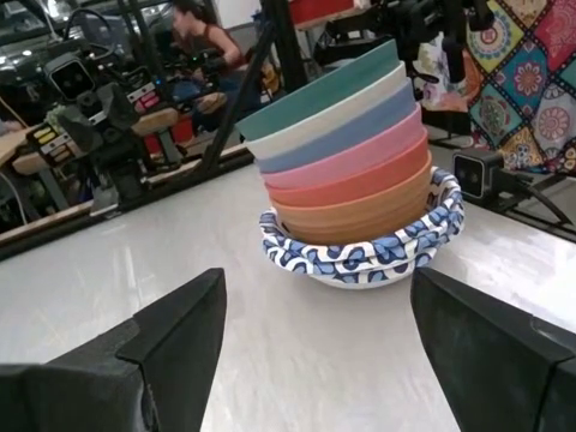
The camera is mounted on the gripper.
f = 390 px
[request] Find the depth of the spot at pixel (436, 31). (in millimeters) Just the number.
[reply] 707
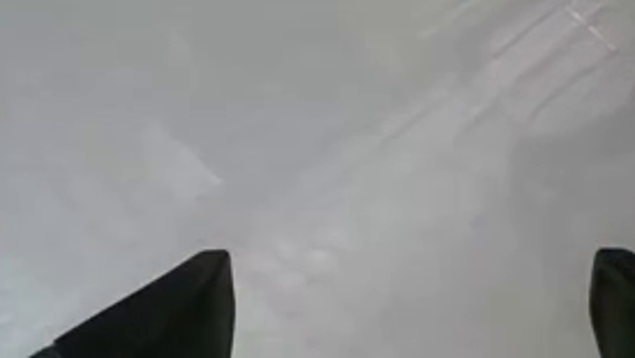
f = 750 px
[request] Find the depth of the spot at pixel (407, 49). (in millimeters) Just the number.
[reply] 539
